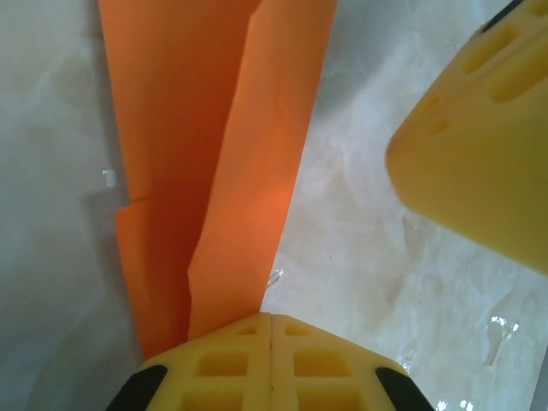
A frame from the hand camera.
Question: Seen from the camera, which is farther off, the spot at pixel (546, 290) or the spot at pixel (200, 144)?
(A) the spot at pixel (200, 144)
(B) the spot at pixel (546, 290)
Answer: B

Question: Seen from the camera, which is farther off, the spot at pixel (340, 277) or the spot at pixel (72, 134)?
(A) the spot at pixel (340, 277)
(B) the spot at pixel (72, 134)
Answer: A

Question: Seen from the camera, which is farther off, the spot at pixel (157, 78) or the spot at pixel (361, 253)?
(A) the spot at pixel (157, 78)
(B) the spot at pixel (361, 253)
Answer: B

